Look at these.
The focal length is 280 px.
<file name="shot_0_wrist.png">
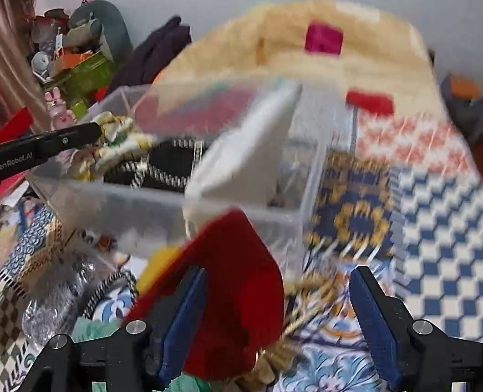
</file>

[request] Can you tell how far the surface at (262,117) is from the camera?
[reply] Roughly 16.7 cm.
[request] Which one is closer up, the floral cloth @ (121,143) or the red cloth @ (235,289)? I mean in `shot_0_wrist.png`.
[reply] The red cloth.
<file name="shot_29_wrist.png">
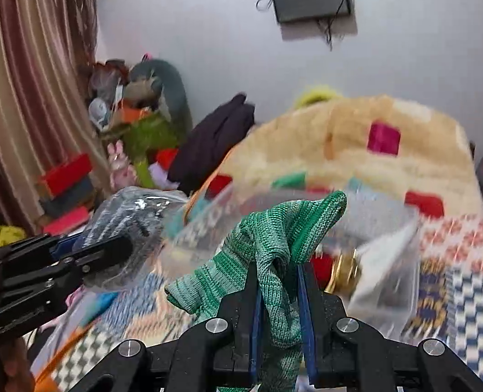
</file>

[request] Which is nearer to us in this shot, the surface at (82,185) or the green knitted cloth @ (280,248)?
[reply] The green knitted cloth @ (280,248).
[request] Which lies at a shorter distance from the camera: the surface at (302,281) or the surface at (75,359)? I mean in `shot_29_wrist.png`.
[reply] The surface at (302,281).
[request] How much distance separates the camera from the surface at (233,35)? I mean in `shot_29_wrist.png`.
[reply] Roughly 150.7 cm.
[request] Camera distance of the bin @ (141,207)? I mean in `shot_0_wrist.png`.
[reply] Roughly 16.4 cm.
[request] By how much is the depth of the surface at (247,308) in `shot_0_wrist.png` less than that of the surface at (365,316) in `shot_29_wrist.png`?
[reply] 7.1 cm.
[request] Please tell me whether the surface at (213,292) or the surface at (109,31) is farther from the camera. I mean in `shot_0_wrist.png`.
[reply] The surface at (109,31).
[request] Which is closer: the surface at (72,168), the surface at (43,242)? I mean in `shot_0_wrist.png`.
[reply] The surface at (72,168).
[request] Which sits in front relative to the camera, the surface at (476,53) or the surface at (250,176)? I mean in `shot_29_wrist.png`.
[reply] The surface at (250,176).
